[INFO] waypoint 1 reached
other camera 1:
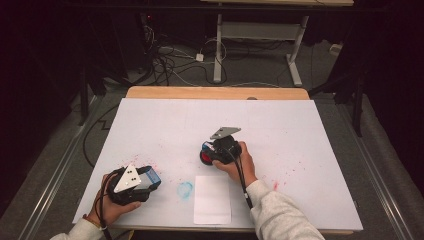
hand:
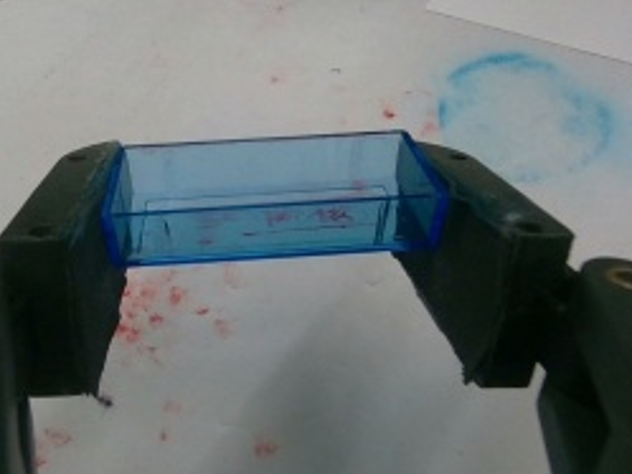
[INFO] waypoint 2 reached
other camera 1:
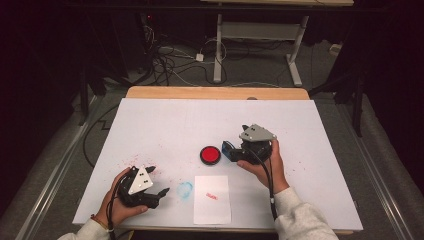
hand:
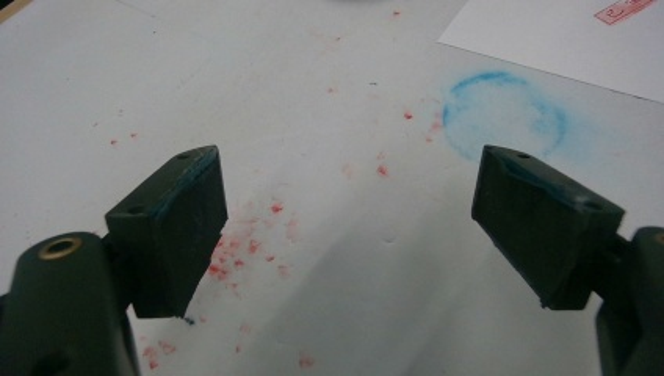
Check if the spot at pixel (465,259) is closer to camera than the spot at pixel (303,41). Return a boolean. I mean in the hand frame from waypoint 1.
True
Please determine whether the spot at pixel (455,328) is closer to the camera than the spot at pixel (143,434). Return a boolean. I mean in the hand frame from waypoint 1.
True
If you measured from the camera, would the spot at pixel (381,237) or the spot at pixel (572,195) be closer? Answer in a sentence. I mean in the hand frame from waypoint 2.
Depth-wise, of the spot at pixel (381,237) and the spot at pixel (572,195), the nearer is the spot at pixel (572,195).
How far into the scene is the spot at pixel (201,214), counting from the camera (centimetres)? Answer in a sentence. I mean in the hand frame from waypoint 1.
From the lens, the spot at pixel (201,214) is about 8 cm away.
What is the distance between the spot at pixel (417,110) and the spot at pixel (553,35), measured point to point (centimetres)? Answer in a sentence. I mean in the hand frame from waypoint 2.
The segment joining the spot at pixel (417,110) and the spot at pixel (553,35) has a length of 7 cm.
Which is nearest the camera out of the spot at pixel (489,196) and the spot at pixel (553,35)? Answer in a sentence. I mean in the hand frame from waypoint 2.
Comparing the spot at pixel (489,196) and the spot at pixel (553,35), the smaller distance from the camera belongs to the spot at pixel (489,196).
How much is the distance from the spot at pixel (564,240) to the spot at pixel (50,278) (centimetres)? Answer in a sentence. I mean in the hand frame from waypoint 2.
distance from the spot at pixel (564,240) to the spot at pixel (50,278) is roughly 10 cm
